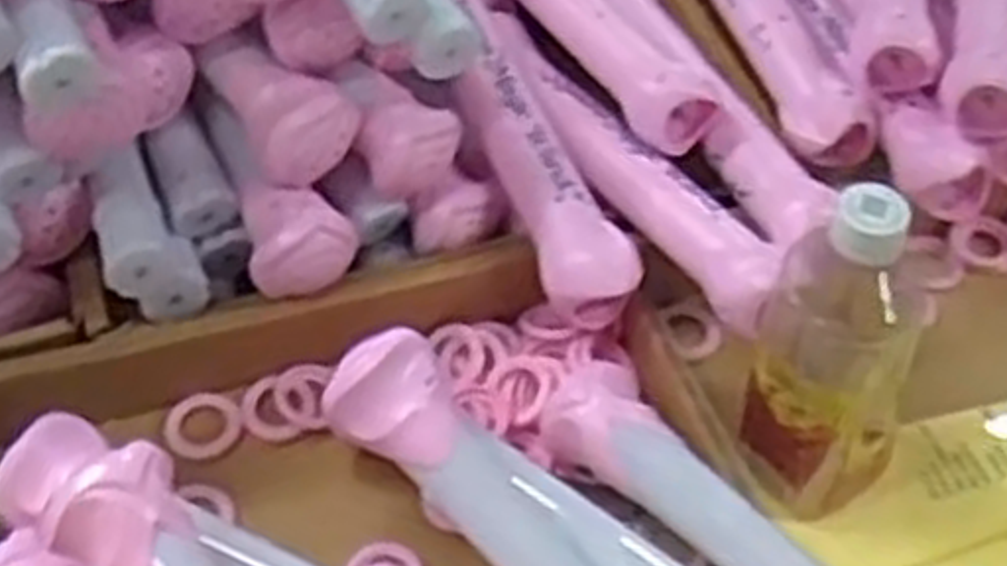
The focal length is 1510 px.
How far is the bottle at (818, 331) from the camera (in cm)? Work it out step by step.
Edge pixels: (876, 182), (794, 515)
Real size ≈ 15.7 cm
Size in the image = √((876 - 794)² + (515 - 182)²) = 343 px
Depth = focal length · real size / size in the image = 1510 · 15.7 / 343 = 69.1 cm
